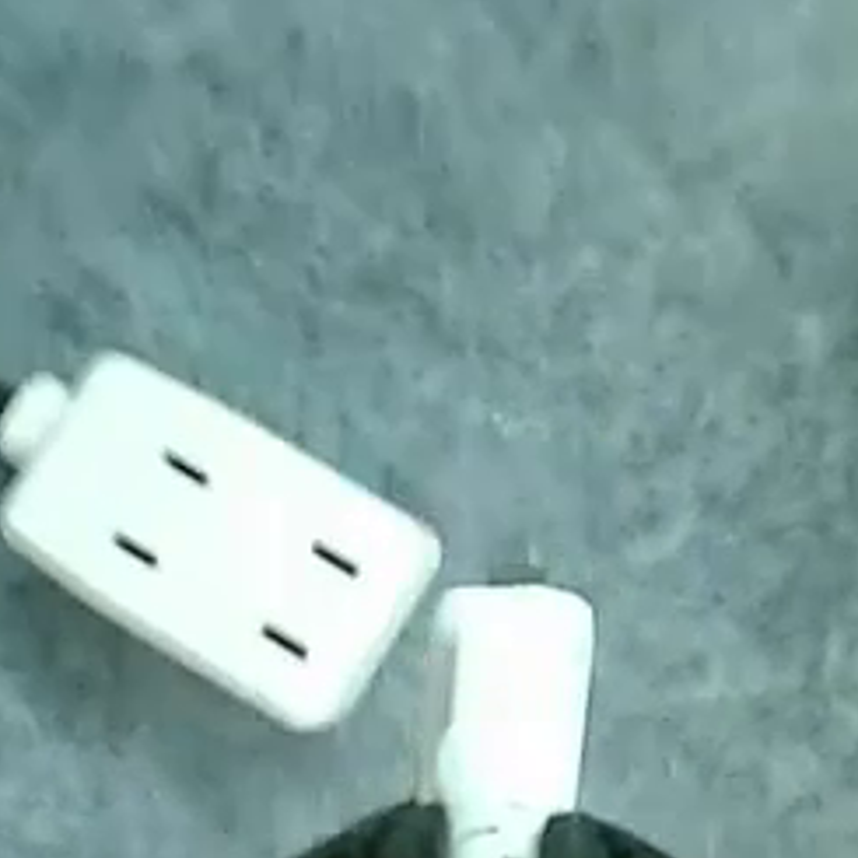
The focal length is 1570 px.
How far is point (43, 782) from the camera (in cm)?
21.5
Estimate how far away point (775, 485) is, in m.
0.218
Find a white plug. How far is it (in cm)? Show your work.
Pixel: (180, 516)
Endpoints: (4, 414), (391, 647)
Span in pixels = sqrt((391 - 4)^2 + (647 - 414)^2) = 452 px
Actual span: about 5.9 cm
Depth = focal length * actual span / span in pixels = 1570 * 5.9 / 452 = 20.5 cm
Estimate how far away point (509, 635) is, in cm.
13.7
